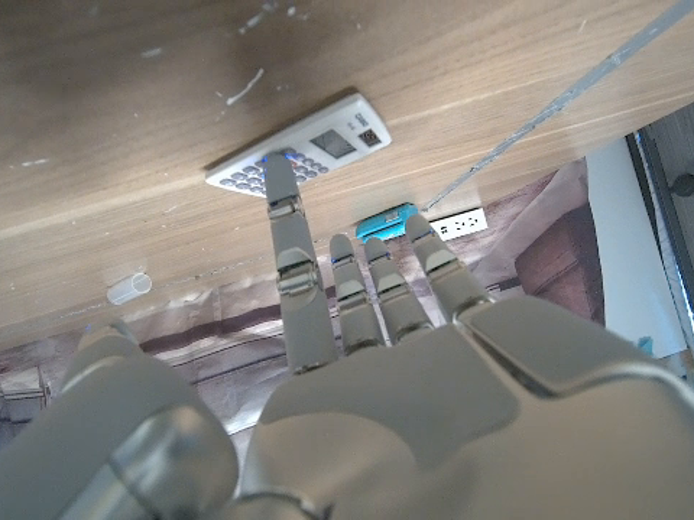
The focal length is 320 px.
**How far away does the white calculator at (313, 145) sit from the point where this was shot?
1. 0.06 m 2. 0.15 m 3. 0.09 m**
2

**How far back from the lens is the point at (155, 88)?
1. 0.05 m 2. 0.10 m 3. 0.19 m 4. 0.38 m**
2

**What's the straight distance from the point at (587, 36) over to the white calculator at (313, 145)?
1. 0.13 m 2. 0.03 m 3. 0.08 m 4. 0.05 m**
1

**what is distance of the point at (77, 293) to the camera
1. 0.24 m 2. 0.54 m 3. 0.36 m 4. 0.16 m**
3

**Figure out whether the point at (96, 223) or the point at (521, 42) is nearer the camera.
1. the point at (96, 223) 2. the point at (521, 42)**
2

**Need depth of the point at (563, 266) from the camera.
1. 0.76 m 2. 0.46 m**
1

